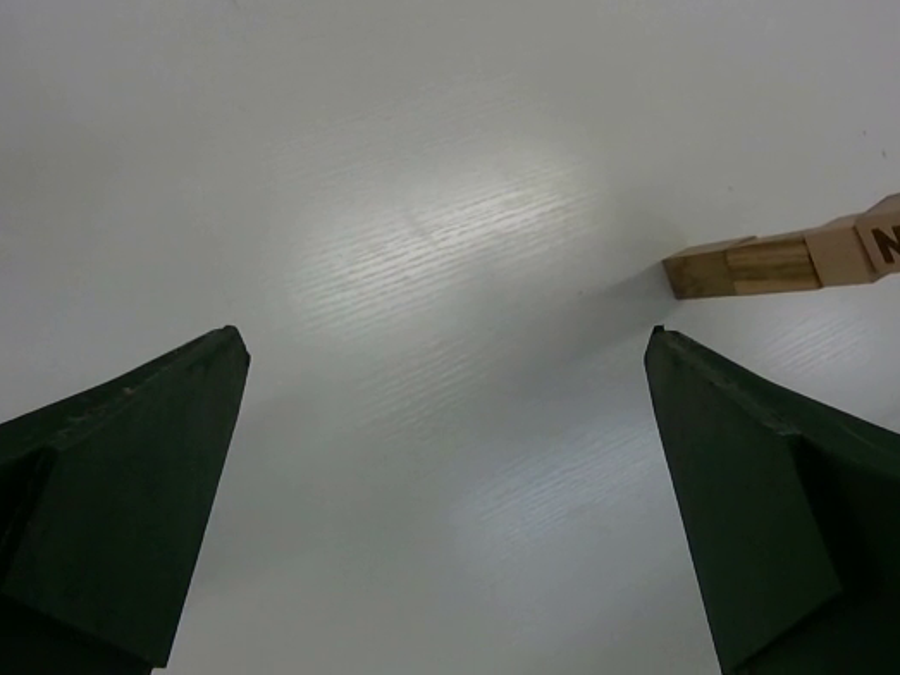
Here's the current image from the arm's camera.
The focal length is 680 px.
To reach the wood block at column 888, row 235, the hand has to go right.
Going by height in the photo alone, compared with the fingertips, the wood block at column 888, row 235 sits higher.
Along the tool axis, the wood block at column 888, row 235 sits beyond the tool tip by 0.123 m.
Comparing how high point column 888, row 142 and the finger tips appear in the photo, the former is higher.
